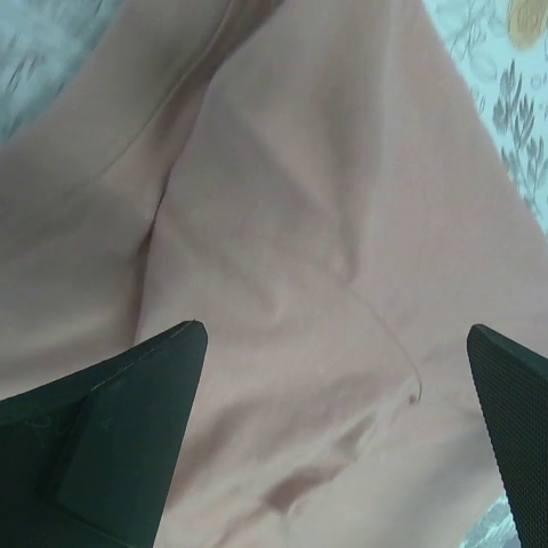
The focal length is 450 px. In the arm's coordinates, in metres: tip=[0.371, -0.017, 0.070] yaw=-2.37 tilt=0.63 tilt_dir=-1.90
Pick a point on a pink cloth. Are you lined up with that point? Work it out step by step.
Pink cloth: at (289, 182)
Spot straight below the gripper: (261, 256)
Gap right in the image ≈ 0.015 m
Gap up in the image ≈ 0.030 m
Image right, in the arm's axes = (cos(yaw), sin(yaw)) = (cos(-2.37), sin(-2.37)) = (-0.717, -0.697)
Image up, in the arm's axes = (-sin(yaw), cos(yaw)) = (0.697, -0.717)
Move = gap right × image right + gap up × image up = 0.015 × (-0.717, -0.697) + 0.030 × (0.697, -0.717) = (0.010, -0.032) m
Target = tip + move = (0.371, -0.017) + (0.010, -0.032) = (0.381, -0.049) m
Distance to move = √(0.010² + (-0.032)²) = 0.034 m
Lined up (within 0.02 m)? 0.034 ≥ 0.02, so no
